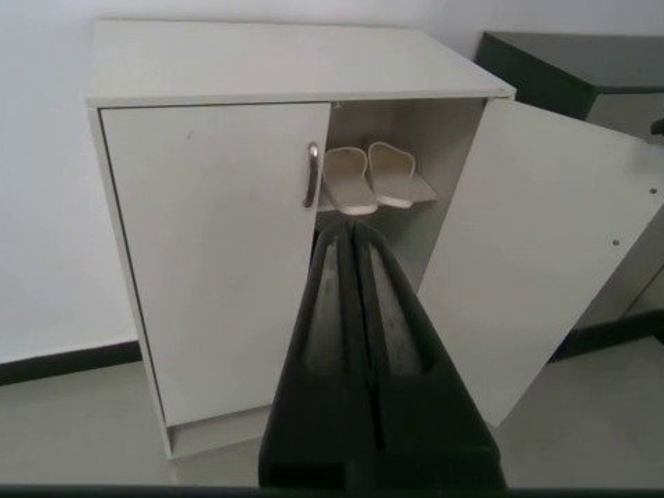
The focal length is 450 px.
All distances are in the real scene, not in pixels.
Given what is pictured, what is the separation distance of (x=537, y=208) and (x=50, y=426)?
1.07m

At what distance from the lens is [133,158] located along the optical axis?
0.48 metres

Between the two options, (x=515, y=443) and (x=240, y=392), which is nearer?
(x=240, y=392)

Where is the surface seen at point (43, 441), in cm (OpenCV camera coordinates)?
(-62.1, 41.6, 93.9)

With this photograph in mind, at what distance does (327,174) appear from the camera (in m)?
0.76

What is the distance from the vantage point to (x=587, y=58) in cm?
80.5

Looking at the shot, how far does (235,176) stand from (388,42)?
35.9cm

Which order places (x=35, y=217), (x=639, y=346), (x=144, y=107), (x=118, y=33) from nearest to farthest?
(x=144, y=107)
(x=118, y=33)
(x=35, y=217)
(x=639, y=346)

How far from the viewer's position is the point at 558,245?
2.267ft

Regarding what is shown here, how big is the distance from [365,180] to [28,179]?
0.58m

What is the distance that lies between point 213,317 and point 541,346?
56.5cm

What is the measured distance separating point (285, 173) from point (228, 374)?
0.42m

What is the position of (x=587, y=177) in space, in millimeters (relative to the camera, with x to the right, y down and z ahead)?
(341, -95, 618)

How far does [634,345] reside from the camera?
1.47 m

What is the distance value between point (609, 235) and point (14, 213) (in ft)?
3.16

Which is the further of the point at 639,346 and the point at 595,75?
the point at 639,346

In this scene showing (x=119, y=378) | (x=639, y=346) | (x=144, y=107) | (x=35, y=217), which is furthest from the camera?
(x=639, y=346)

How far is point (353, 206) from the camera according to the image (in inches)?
27.62

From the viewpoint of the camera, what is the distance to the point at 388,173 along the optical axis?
0.80 metres

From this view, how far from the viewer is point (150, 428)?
994mm

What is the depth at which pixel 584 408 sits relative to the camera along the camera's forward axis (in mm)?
1278

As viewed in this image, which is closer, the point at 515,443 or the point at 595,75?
the point at 595,75

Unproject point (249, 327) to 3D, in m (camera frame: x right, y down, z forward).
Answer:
(-0.136, 0.128, 0.739)
